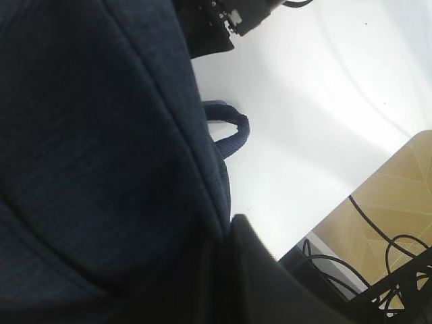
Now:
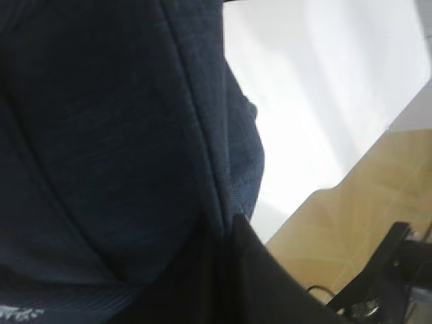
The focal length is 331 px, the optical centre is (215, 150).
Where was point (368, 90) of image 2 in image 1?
out of view
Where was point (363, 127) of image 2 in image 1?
out of view
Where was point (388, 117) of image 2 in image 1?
out of view
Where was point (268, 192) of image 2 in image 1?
[364, 135]
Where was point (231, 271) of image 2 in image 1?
on the gripper
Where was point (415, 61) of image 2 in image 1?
out of view
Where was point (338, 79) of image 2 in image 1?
out of view
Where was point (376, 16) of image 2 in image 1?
out of view
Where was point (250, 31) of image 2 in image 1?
out of view
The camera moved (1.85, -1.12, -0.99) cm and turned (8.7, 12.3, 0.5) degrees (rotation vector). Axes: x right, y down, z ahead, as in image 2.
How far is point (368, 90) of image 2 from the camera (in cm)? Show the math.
Same point in image 1: out of view, so can't triangulate
Estimated depth ≈ 57.0 cm
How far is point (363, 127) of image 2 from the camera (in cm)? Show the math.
Same point in image 1: out of view, so can't triangulate
Estimated depth ≈ 55.9 cm
